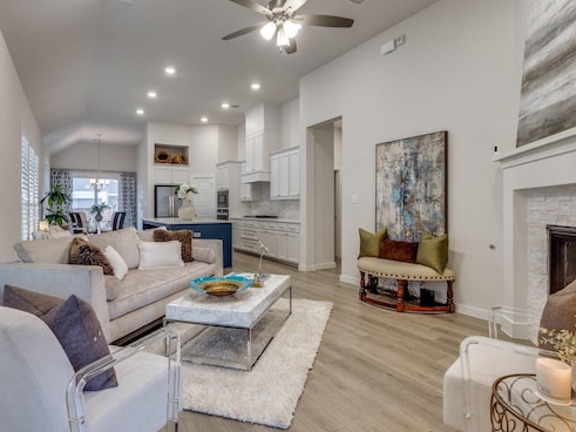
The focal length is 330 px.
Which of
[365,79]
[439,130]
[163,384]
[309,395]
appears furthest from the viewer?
[365,79]

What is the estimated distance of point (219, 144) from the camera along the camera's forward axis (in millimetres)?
8927

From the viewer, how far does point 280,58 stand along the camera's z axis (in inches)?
199

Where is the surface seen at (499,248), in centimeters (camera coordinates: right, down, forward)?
(205, 31, 345)

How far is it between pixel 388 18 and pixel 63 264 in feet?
14.6

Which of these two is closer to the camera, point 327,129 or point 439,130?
point 439,130

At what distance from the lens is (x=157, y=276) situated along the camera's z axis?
303cm

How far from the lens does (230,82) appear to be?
5993 mm

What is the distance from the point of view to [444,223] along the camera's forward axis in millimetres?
3835

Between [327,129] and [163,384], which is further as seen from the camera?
[327,129]

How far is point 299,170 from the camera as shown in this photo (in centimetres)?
614

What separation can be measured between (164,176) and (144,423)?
8.08m

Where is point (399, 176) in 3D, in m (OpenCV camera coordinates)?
(1.36, -0.49, 4.24)

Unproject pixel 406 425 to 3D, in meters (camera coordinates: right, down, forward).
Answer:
(0.62, 1.11, 1.82)

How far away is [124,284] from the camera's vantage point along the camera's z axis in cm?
270

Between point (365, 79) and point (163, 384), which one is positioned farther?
point (365, 79)

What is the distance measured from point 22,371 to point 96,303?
1.33m

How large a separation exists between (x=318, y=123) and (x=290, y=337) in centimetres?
378

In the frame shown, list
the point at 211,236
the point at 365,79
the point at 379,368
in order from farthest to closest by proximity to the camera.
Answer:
1. the point at 211,236
2. the point at 365,79
3. the point at 379,368

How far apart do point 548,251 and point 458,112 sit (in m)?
1.73

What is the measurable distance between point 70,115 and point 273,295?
6989 mm

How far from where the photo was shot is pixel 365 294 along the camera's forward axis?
424 cm

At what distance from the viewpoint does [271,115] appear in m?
7.36
